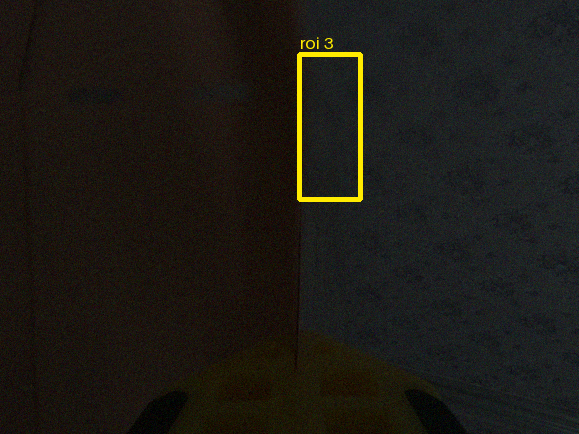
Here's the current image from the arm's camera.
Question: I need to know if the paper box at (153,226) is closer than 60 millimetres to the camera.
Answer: no

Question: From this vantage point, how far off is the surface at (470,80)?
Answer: 405 millimetres

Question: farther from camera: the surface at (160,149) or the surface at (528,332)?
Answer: the surface at (528,332)

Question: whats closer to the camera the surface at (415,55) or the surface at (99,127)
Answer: the surface at (99,127)

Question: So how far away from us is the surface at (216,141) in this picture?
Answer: 117 millimetres

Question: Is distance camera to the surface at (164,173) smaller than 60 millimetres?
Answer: no

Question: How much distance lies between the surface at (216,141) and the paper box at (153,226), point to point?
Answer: 37 millimetres

